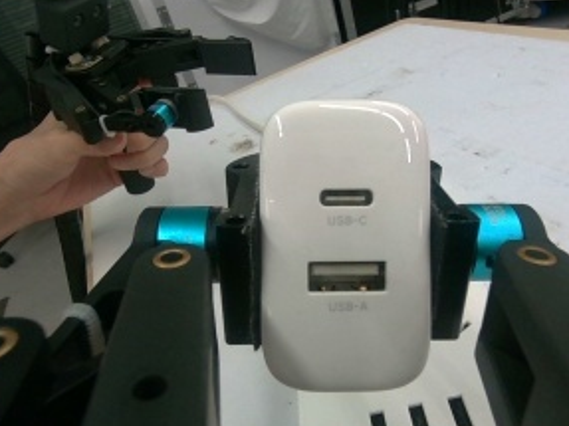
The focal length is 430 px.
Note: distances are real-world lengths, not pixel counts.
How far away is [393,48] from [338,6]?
4.640ft

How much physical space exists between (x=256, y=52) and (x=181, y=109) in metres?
1.739

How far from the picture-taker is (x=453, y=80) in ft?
1.424

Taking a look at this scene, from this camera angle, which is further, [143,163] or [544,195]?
[143,163]

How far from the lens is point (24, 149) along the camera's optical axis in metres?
0.292

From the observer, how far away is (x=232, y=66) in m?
0.292

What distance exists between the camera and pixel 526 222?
0.088 m

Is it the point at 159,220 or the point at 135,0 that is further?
the point at 135,0

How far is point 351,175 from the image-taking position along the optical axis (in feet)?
0.292

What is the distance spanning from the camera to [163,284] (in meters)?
0.069

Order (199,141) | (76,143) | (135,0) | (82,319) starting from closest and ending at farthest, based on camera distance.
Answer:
(82,319) → (76,143) → (199,141) → (135,0)

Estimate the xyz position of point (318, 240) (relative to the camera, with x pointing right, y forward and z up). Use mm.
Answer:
(7, 89, -6)

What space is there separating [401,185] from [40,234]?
2.137m

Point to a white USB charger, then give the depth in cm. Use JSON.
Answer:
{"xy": [343, 242], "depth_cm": 8.9}

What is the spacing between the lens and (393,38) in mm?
609

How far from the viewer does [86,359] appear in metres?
0.070

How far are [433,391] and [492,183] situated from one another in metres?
0.177

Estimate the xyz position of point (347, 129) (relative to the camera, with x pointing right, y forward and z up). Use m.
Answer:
(0.013, 0.088, 0.017)
